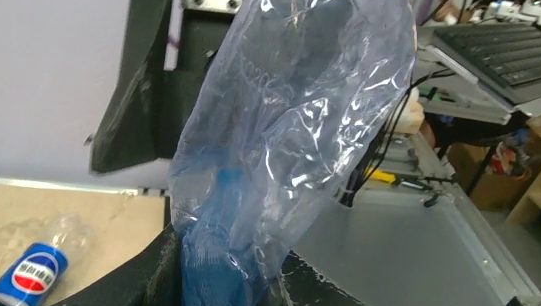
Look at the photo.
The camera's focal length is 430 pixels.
### what is the distance from camera to the spot at pixel [528, 216] minus the distance to the spot at pixel [290, 97]
2093 millimeters.

### what is the distance from camera to the spot at pixel [395, 210] minus the distance to the spot at pixel [293, 157]
746 millimeters.

### what is the distance from camera to the spot at pixel [354, 217] minus the distance to the spot at pixel [329, 11]
709 millimeters.

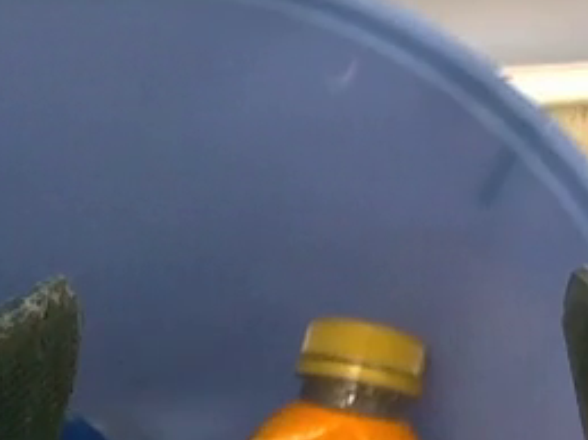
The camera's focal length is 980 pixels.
### what is the distance from camera to the spot at pixel [132, 271] minus the distance to the spot at pixel [505, 144]
88 millimeters.

